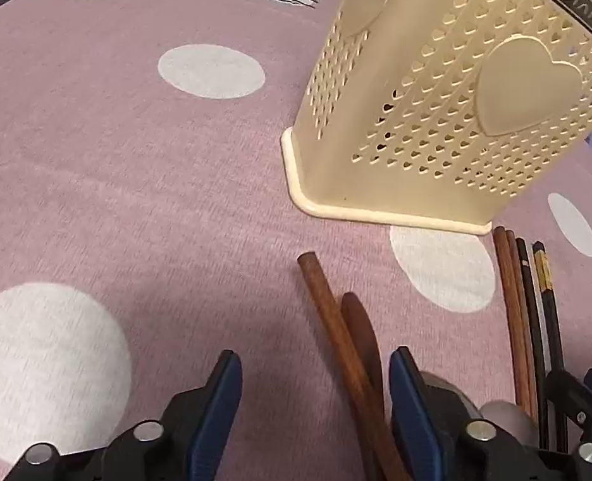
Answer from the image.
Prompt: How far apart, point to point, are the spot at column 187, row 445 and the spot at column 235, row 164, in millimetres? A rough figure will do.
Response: roughly 144mm

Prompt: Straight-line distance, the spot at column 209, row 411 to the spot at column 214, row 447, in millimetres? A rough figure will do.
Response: They're about 9mm apart.

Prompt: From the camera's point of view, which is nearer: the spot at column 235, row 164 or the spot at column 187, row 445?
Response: It looks like the spot at column 187, row 445 is nearer.

